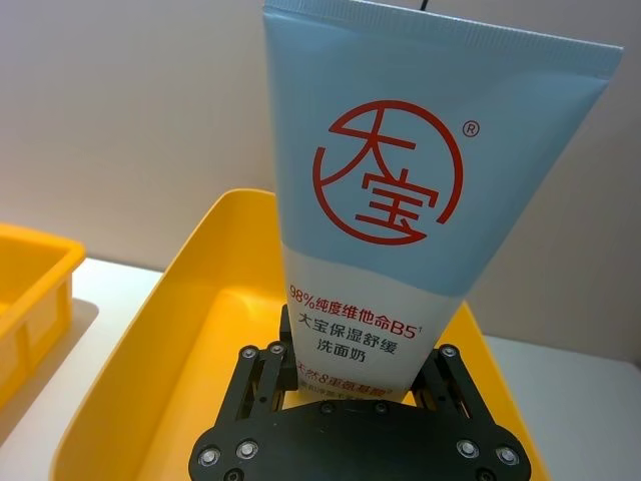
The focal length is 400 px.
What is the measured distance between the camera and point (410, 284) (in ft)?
0.343

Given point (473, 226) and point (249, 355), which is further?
point (249, 355)

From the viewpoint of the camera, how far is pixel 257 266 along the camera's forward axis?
1.310 feet

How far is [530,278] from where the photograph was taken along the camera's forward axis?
443mm

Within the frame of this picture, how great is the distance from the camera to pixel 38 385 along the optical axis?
273 millimetres

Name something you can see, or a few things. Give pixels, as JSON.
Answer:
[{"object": "tube", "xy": [401, 200]}]

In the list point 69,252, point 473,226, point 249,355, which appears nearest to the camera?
point 473,226

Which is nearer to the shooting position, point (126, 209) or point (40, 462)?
point (40, 462)

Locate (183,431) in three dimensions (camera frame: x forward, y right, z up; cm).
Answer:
(27.6, -9.8, -13.5)

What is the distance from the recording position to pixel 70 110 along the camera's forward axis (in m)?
0.337

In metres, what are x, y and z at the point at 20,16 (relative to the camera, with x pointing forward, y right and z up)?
(0.302, -0.233, 0.173)

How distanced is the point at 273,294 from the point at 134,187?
6.75 inches

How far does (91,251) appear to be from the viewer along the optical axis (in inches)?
15.99

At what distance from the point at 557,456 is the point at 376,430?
1.120ft

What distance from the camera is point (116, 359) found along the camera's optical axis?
0.175 meters

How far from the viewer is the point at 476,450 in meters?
0.108

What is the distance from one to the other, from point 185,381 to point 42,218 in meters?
0.230

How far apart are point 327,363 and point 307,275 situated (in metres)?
0.037
